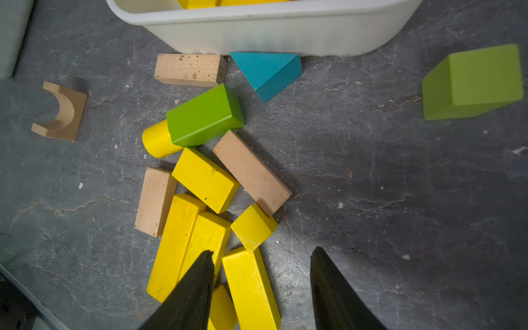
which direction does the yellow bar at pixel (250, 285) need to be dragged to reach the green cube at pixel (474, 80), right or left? Right.
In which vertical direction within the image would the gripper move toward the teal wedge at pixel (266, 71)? Up.
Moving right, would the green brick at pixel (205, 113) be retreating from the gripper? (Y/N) N.
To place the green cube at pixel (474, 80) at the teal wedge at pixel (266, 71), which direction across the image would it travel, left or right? Left.
